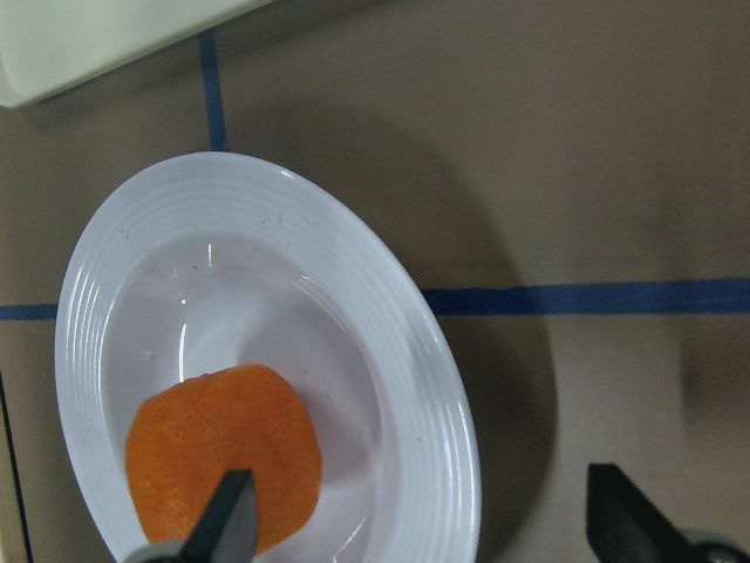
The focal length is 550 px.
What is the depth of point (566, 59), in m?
0.17
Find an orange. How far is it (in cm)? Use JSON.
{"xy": [238, 416], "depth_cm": 17.8}
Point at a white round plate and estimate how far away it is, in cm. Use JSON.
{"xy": [217, 263], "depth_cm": 22.6}
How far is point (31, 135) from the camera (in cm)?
31.9
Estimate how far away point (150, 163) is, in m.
0.27
